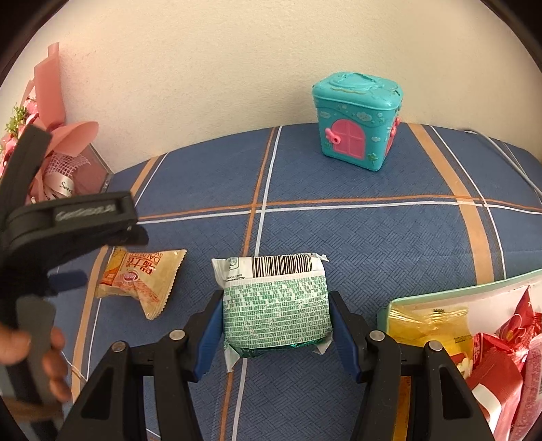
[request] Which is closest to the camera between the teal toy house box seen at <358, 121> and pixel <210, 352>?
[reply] pixel <210, 352>
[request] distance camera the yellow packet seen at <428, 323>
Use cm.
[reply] 8.1 centimeters
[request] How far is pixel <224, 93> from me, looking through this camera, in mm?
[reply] 250 millimeters
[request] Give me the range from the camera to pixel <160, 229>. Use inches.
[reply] 8.4 inches
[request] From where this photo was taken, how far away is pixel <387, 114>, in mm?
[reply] 140 millimeters
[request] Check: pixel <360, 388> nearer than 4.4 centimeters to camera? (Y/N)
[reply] N
